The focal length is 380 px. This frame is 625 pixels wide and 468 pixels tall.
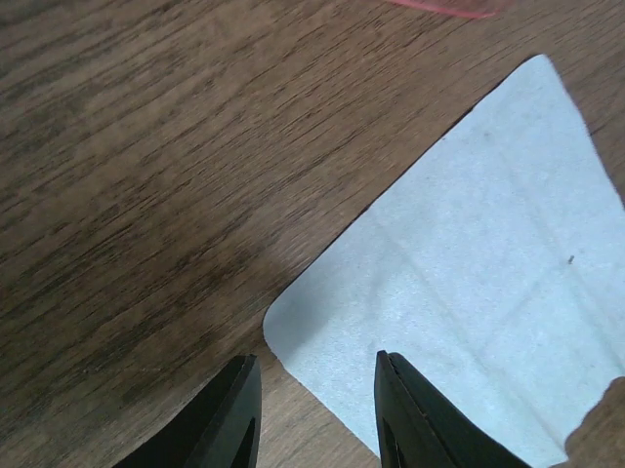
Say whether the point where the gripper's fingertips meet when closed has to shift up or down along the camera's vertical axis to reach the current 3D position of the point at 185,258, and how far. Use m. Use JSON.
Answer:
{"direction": "up", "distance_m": 0.029}

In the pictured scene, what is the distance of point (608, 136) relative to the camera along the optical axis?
0.151 meters

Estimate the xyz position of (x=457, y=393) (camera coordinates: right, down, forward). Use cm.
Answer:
(5.2, 5.7, 13.9)

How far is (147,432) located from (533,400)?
5.60 inches

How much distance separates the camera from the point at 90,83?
0.093 metres

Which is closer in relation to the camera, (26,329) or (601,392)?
(26,329)

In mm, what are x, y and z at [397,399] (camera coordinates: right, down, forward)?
(15, 31, 72)

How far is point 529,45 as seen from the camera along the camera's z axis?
0.135m

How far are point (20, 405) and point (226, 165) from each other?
0.080m

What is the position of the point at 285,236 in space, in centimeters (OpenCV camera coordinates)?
(-0.9, 0.0, 11.3)

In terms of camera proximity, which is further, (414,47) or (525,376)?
(525,376)

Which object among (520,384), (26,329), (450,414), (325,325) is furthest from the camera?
(520,384)

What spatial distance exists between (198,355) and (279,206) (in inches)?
1.90

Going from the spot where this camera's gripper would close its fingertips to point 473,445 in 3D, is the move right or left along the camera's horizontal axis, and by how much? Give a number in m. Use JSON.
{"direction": "right", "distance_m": 0.022}

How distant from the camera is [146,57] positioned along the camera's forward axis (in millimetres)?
97

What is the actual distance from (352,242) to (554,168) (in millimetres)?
87

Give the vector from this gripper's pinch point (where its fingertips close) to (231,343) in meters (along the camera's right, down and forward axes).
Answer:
(-0.025, -0.004, 0.016)

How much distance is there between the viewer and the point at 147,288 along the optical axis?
10.2cm

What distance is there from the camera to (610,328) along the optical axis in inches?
6.40

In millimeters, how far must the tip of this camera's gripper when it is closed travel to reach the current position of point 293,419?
34

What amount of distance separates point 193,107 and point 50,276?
0.184 feet

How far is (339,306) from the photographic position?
12.0 centimetres

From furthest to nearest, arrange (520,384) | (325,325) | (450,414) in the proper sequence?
(520,384) → (325,325) → (450,414)

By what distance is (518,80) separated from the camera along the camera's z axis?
0.134 m

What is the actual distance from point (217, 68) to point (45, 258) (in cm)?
6.5

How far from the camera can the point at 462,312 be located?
0.447ft

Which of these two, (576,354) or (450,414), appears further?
(576,354)
